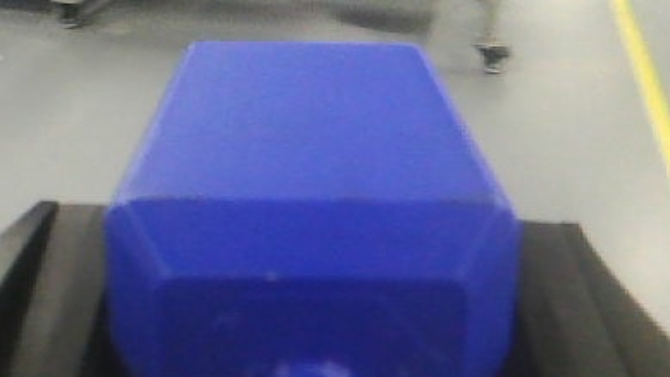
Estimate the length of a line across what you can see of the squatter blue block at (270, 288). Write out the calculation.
True size ≈ 4.3 cm
Endpoints: (109, 288), (514, 288)
Size in the image = 514 - 109 = 405 px
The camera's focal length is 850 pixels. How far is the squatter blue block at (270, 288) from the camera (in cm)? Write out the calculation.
Distance = focal length · true size / size in the image = 850 · 4.3 / 405 = 9.0 cm
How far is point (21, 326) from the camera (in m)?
0.090
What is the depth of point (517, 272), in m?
0.095
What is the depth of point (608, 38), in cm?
285.1
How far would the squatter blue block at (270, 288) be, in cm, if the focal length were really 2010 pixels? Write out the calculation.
Distance = focal length · true size / size in the image = 2010 · 4.3 / 405 = 21.3 cm
